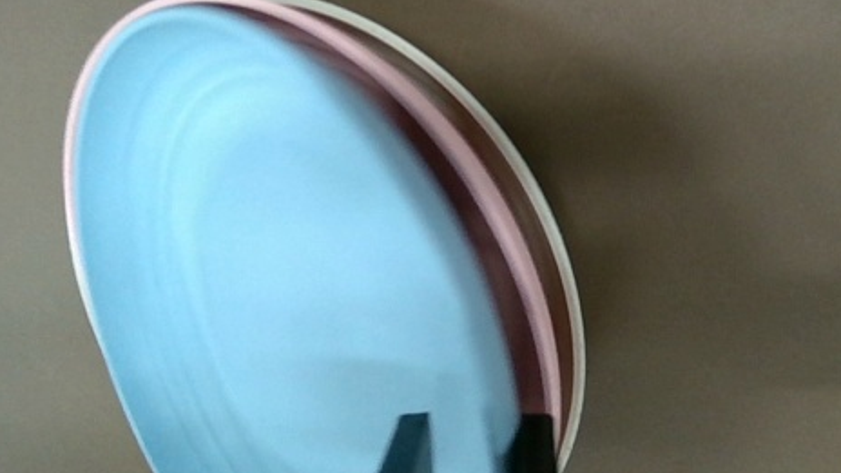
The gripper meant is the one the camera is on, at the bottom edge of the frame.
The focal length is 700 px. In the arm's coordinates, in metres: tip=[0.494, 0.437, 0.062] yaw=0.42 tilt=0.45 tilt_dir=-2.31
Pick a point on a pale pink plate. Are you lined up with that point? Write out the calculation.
Pale pink plate: at (512, 307)
Where the gripper would land: (558, 343)
Error right in the picture ≈ 0.006 m, ignoring height (the point only appears left of the landing spot because of the viewpoint)
Error up in the picture ≈ 0.035 m
Picture right, in the arm's axes = (cos(yaw), sin(yaw)) = (cos(0.42), sin(0.42)) = (0.913, 0.408)
Picture up, in the arm's axes = (-sin(yaw), cos(yaw)) = (-0.408, 0.913)
Move = error right * picture right + error up * picture up = 0.006 * (0.913, 0.408) + 0.035 * (-0.408, 0.913) = (-0.009, 0.034) m
Goal = tip + move = (0.494, 0.437) + (-0.009, 0.034) = (0.485, 0.471) m
Length of the move = sqrt((-0.009)^2 + 0.034^2) = 0.035 m
Lined up (within 0.02 m)? 0.035 >= 0.02, so no
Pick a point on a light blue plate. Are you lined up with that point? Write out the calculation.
Light blue plate: at (263, 287)
Where the gripper would land: (558, 343)
Error right in the picture ≈ -0.080 m
Error up in the picture ≈ 0.020 m
Picture right, in the arm's axes = (cos(yaw), sin(yaw)) = (cos(0.42), sin(0.42)) = (0.913, 0.408)
Picture up, in the arm's axes = (-sin(yaw), cos(yaw)) = (-0.408, 0.913)
Move = error right * picture right + error up * picture up = -0.080 * (0.913, 0.408) + 0.020 * (-0.408, 0.913) = (-0.081, -0.014) m
Goal = tip + move = (0.494, 0.437) + (-0.081, -0.014) = (0.413, 0.423) m
Length of the move = sqrt((-0.081)^2 + (-0.014)^2) = 0.082 m
Lined up (within 0.02 m)? 0.082 >= 0.02, so no
